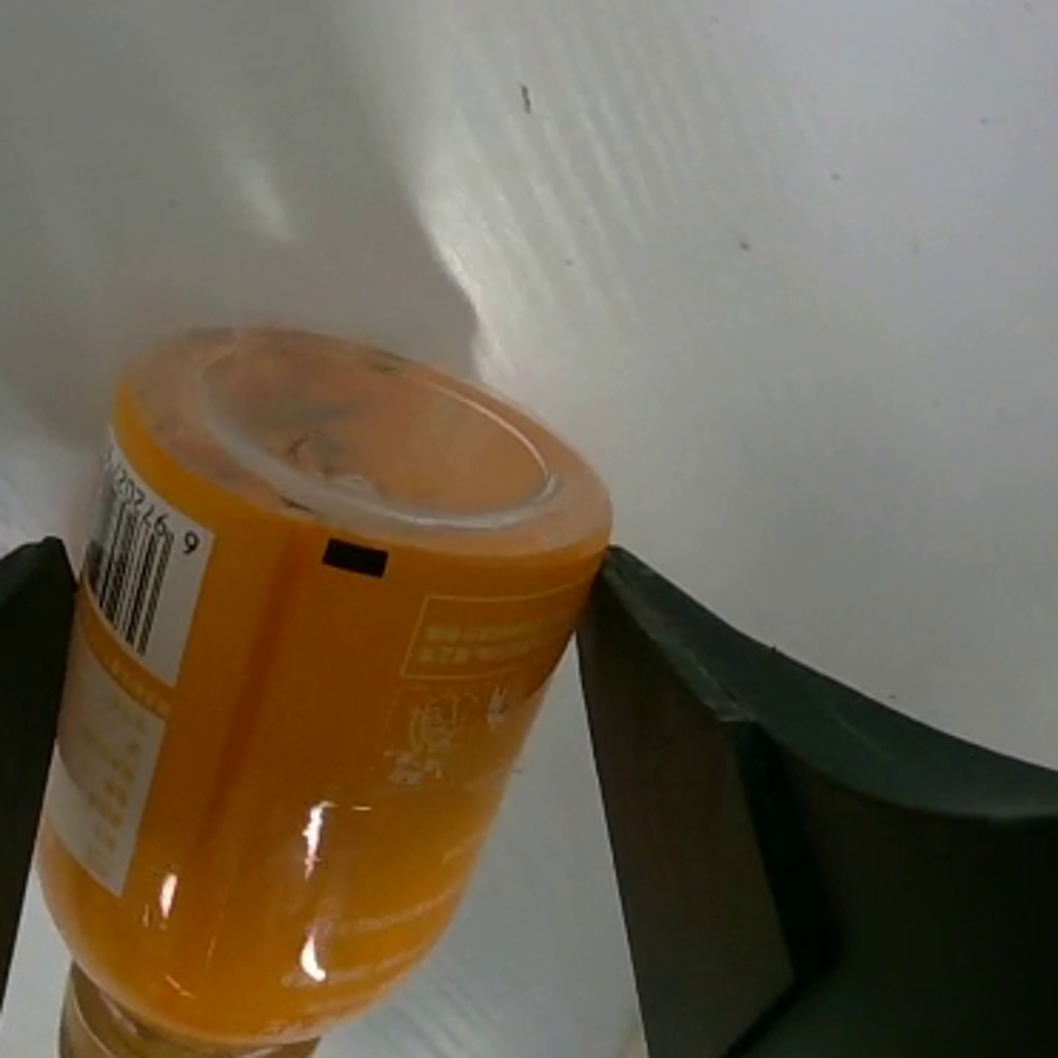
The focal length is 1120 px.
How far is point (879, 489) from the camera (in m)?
0.201
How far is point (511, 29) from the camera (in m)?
0.155
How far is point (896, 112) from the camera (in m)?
0.172
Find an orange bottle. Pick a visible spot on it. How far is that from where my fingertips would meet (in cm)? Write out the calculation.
Where the fingertips would meet: at (322, 565), depth ≈ 14.9 cm
Orange bottle: at (306, 711), depth ≈ 11.4 cm
Forward = object depth - fingertip depth = 11.4 - 14.9 = -3.5 cm
Right of the fingertips ≈ 0.0 cm
Down from the fingertips ≈ 1.0 cm
Distance = √(forward² + right² + down²) = √((-3.5)² + 0.0² + 1.0²) = 3.6 cm
